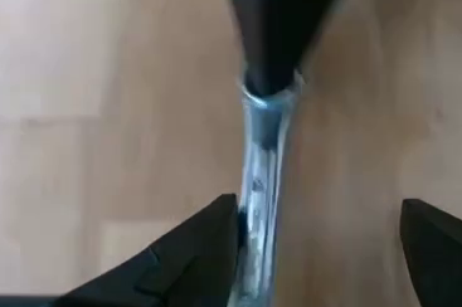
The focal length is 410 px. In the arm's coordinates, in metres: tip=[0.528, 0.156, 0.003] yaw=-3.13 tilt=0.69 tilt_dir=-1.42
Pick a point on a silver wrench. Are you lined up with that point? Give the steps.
Silver wrench: pixel (254, 209)
Where the gripper would land, going straight down: (323, 210)
Offset right in the picture ≈ -0.018 m
Offset up in the picture ≈ -0.001 m
Picture right, in the arm's axes = (cos(yaw), sin(yaw)) = (cos(-3.13), sin(-3.13)) = (-1.000, -0.012)
Picture up, in the arm's axes = (-sin(yaw), cos(yaw)) = (0.012, -1.000)
Move = offset right · picture right + offset up · picture up = -0.018 · (-1.000, -0.012) + (-0.001) · (0.012, -1.000) = (0.018, 0.001) m
Goal = tip + move = (0.528, 0.156) + (0.018, 0.001) = (0.546, 0.157) m
Distance to move = √(0.018² + 0.001²) = 0.018 m
Lined up (within 0.02 m)? 0.018 < 0.02, so yes
